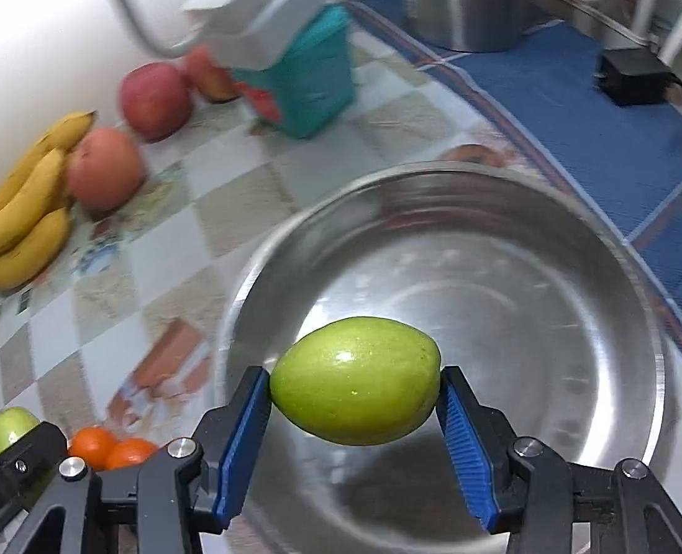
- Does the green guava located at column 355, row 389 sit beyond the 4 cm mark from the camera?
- yep
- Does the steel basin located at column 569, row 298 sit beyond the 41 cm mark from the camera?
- nope
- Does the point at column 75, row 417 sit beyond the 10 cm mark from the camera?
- yep
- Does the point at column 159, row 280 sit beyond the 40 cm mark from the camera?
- nope
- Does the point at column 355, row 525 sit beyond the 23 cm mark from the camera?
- nope
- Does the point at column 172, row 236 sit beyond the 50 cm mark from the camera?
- nope
